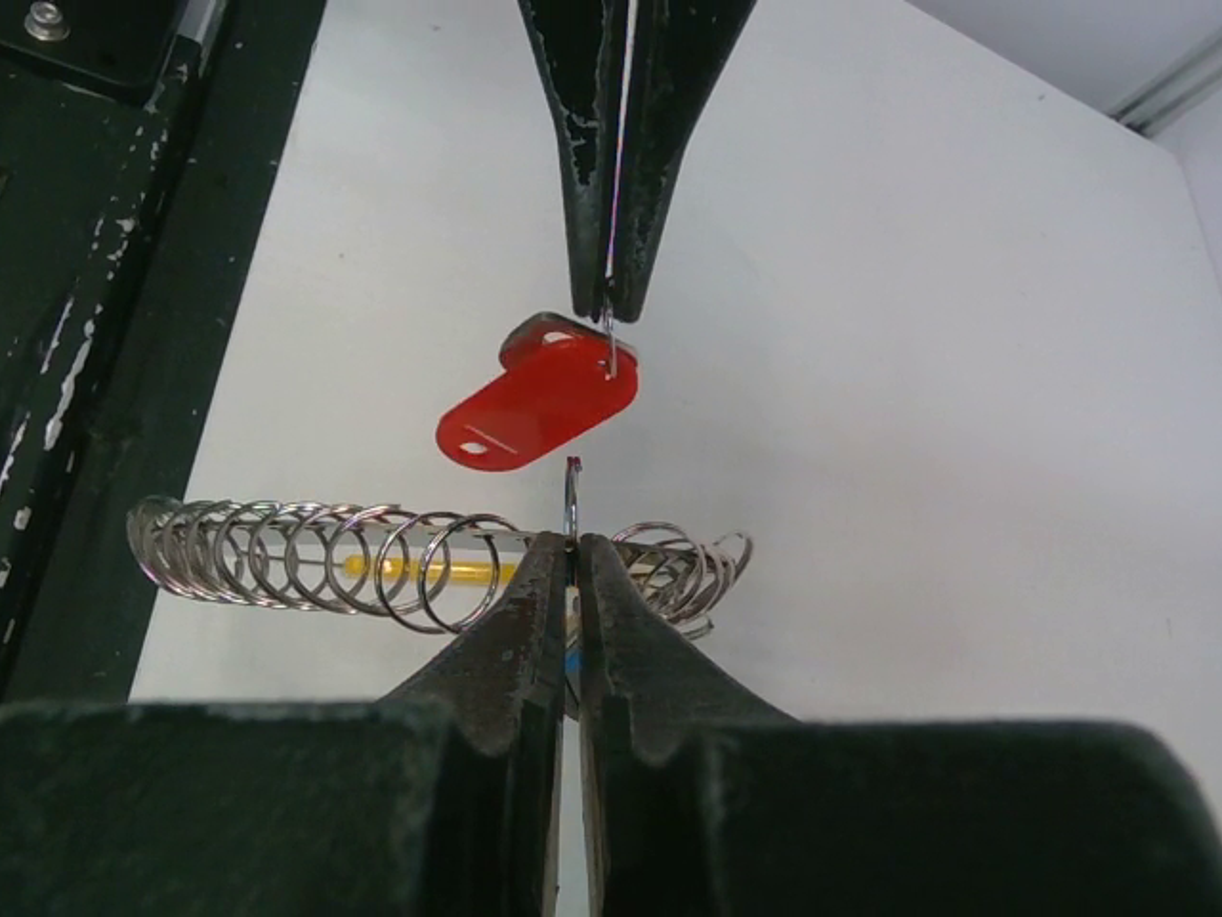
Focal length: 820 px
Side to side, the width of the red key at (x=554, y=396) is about 2.4 centimetres.
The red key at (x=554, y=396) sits 15.6 centimetres from the camera.
